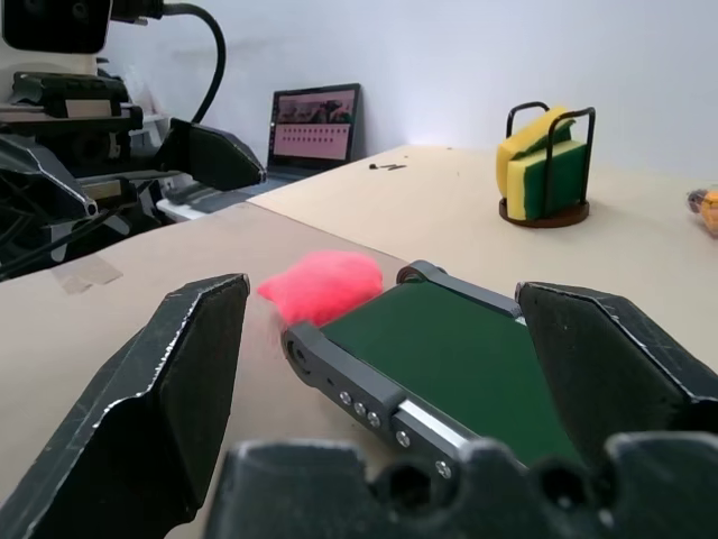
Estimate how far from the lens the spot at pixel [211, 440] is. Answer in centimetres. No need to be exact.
I'd estimate 7 cm.
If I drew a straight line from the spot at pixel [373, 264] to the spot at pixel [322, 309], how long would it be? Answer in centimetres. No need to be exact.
Straight line: 7 cm.
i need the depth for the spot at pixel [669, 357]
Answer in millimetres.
Somewhere near 62 mm.
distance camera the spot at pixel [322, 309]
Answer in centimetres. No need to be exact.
I'd say 35 cm.
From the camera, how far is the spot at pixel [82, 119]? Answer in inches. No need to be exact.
8 in, roughly.
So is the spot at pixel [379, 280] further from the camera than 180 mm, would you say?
Yep.
